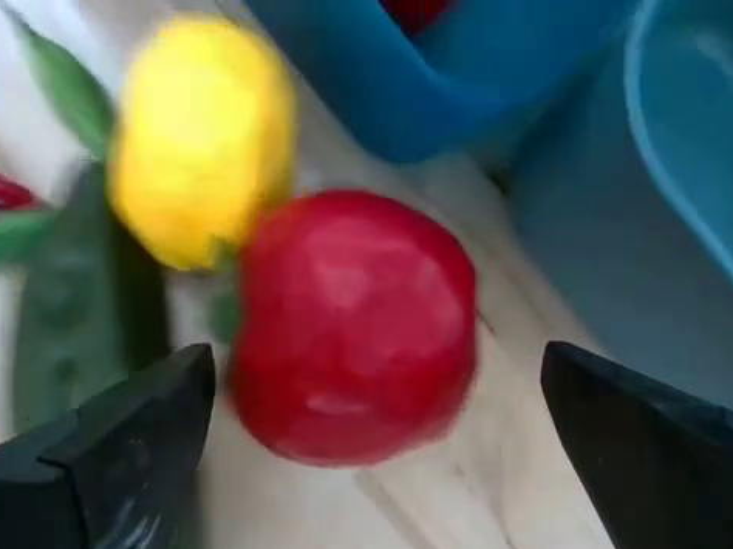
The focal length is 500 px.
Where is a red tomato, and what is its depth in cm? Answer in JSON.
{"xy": [351, 364], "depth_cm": 10.0}
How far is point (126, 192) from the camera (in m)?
0.125
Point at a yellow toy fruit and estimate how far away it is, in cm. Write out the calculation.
Location: (204, 152)
Opposite edges: (117, 130), (292, 160)
Span in the image = √((292 - 117)² + (160 - 130)²) = 178 px
Real span ≈ 4.4 cm
Distance = focal length · real span / span in the image = 500 · 4.4 / 178 = 12.4 cm
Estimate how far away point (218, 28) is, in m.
0.126
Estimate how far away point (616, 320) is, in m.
0.144
